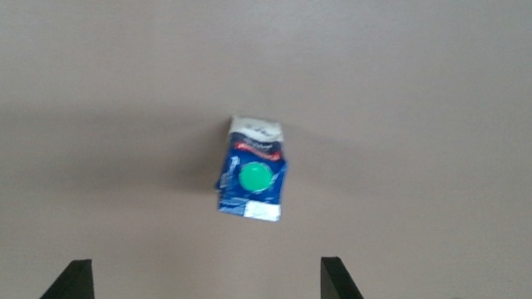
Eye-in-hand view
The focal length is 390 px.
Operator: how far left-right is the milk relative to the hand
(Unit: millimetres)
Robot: Right: 37 mm
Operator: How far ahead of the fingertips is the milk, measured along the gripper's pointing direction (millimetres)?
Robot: 267 mm
